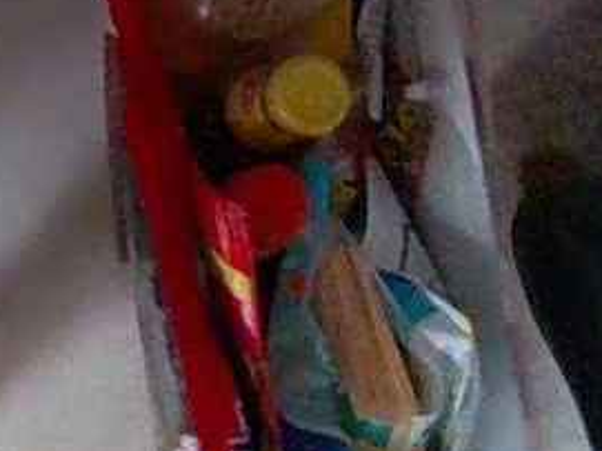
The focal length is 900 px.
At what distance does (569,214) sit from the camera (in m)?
0.09

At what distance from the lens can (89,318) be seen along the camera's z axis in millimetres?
617

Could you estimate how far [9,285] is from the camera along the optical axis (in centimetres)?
59.6

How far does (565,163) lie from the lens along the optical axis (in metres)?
0.11

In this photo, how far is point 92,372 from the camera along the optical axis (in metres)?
0.62

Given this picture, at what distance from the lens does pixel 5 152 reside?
602 mm

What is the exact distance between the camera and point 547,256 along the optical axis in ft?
0.32

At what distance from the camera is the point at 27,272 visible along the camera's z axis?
602 mm
